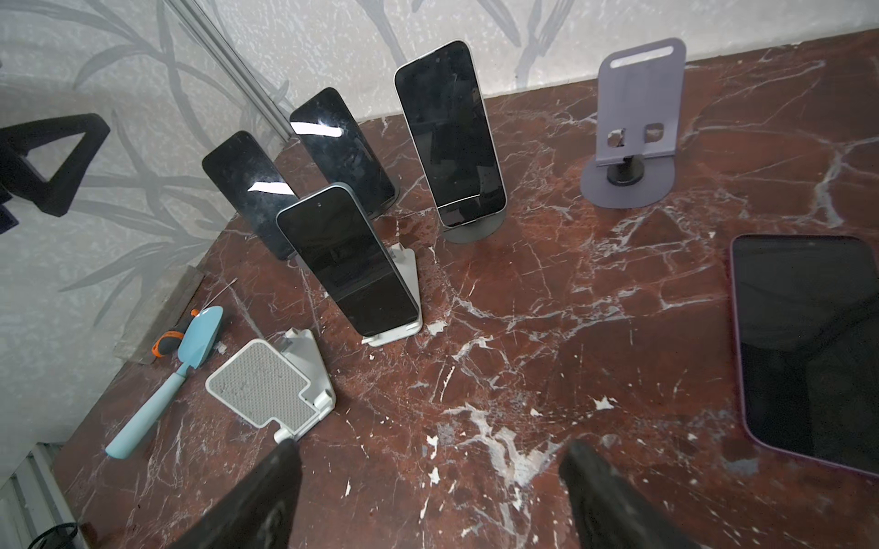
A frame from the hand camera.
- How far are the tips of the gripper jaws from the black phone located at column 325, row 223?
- roughly 0.205 m
